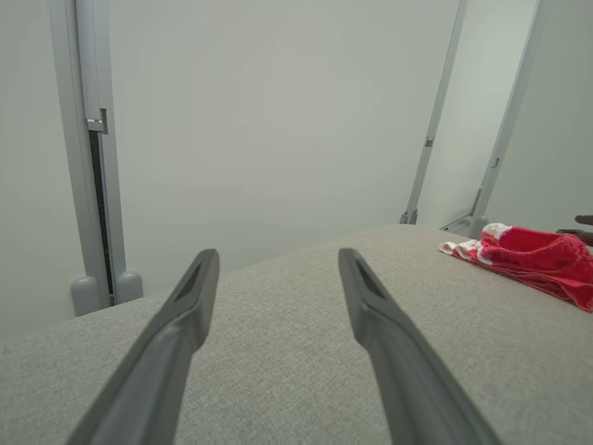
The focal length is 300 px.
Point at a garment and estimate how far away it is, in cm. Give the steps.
Position in the image: (544, 258)
Edges: (527, 284), (549, 232)
Size in pixels = sqrt((549 - 527)^2 + (284 - 232)^2) = 56 px
Physical size ≈ 6.4 cm
Distance = focal length * physical size / size in pixels = 300 * 6.4 / 56 = 34.3 cm
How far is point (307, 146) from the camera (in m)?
0.703
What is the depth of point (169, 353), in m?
0.067
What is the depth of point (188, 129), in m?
0.507
